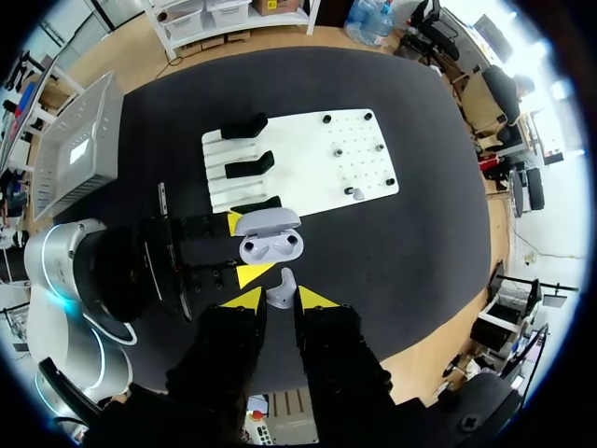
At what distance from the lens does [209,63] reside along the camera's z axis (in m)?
0.281

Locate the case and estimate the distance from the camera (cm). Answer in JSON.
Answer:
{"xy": [270, 246], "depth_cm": 14.6}

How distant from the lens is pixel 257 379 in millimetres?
267

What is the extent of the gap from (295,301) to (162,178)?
0.285 m

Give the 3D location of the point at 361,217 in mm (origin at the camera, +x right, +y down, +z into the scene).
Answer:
(115, 0, 290)

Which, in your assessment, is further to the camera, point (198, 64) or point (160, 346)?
point (198, 64)

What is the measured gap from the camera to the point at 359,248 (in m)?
0.289

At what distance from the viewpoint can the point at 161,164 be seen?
26.8cm

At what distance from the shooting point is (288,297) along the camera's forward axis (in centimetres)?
10.1

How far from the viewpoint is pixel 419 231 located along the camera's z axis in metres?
0.300

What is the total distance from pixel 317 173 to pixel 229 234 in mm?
175

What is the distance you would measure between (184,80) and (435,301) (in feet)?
2.216

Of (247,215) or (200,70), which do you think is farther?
(200,70)

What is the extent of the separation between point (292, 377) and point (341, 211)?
1.018ft

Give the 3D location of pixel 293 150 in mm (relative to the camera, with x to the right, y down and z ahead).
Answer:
(9, -99, 280)

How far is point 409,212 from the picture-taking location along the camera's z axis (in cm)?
29.9

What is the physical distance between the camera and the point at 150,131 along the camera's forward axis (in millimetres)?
267

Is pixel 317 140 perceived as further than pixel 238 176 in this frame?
Yes

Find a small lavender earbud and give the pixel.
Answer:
[280, 289]
